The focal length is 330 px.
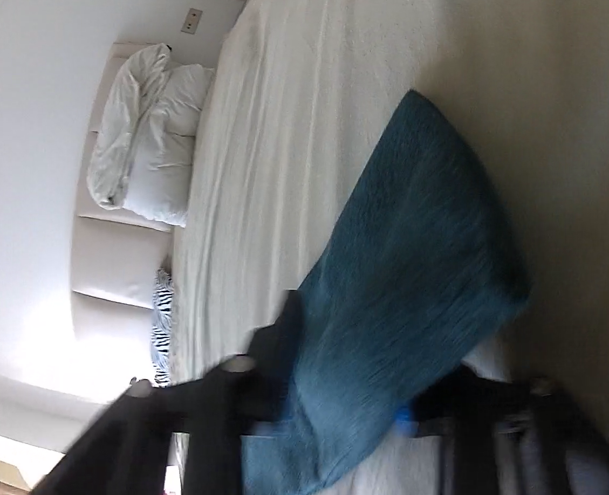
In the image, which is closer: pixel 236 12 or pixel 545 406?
pixel 545 406

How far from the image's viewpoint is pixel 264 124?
284 mm

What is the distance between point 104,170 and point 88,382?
1.719 metres

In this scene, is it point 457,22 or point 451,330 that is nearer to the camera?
point 451,330

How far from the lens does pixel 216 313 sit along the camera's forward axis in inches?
15.56

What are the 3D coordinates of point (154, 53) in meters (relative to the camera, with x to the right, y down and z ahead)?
(-0.502, -0.598, 0.860)

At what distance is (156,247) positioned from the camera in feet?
5.280

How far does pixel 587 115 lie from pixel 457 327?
2.50 inches

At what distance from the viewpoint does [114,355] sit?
168.9 cm

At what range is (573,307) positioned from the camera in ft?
0.196

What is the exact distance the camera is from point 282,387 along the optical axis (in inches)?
3.00

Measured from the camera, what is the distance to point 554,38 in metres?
0.061

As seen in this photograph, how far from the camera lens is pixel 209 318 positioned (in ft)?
1.417

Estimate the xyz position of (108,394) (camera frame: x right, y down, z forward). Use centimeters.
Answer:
(-140.2, 106.1, 189.8)

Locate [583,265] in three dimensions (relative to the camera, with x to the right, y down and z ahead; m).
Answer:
(0.064, 0.006, 0.058)

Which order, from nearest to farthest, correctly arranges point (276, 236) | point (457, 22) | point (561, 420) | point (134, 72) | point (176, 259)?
1. point (561, 420)
2. point (457, 22)
3. point (276, 236)
4. point (134, 72)
5. point (176, 259)

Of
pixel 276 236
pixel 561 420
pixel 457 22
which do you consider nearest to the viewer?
pixel 561 420

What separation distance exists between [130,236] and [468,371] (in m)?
1.764

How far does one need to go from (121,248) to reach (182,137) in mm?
876

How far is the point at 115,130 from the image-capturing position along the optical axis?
0.896m

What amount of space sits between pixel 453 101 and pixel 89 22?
2.077 metres

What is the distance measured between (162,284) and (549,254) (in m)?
1.622

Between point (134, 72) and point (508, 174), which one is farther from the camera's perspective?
point (134, 72)
